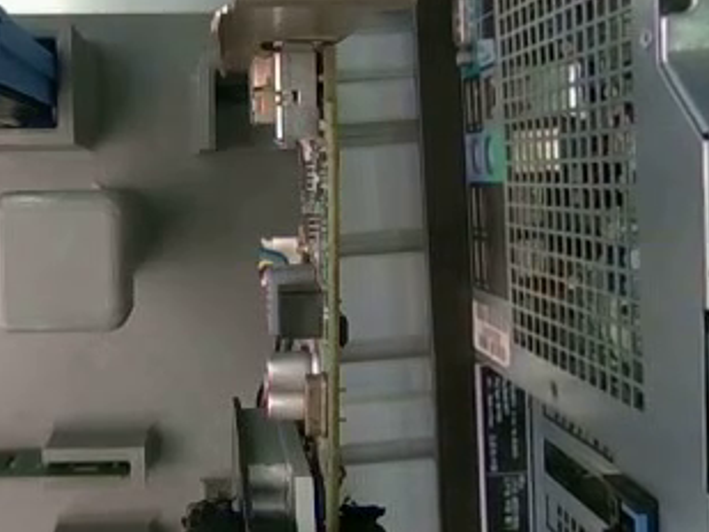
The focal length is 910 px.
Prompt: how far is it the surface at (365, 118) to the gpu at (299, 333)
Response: Approximately 18.5 centimeters.

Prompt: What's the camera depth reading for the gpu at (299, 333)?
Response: Approximately 15.9 centimeters.

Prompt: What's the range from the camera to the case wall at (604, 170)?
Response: Approximately 21.6 centimeters.

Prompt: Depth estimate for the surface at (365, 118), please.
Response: Approximately 33.2 centimeters.

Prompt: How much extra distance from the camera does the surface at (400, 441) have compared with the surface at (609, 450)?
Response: Approximately 12.0 centimeters.

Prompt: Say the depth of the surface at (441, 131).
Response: Approximately 31.9 centimeters.

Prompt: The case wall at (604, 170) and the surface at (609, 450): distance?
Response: Approximately 6.7 centimeters.

